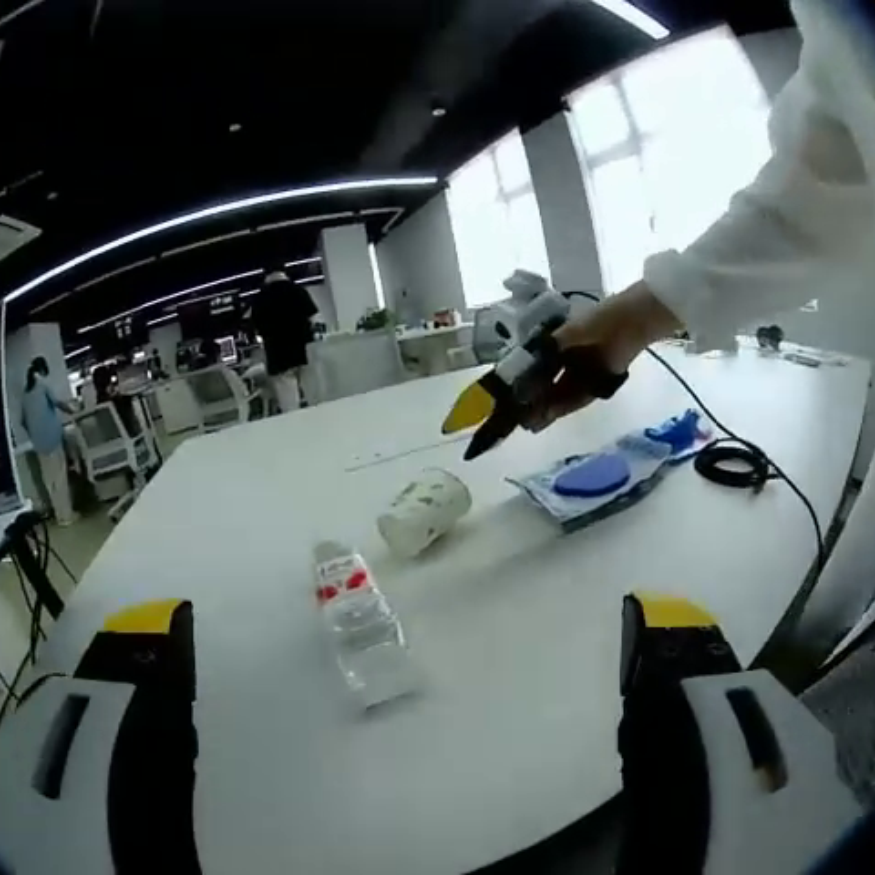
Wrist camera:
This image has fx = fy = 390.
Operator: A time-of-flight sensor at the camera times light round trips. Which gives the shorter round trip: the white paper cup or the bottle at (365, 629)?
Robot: The bottle
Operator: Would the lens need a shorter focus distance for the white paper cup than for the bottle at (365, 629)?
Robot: No
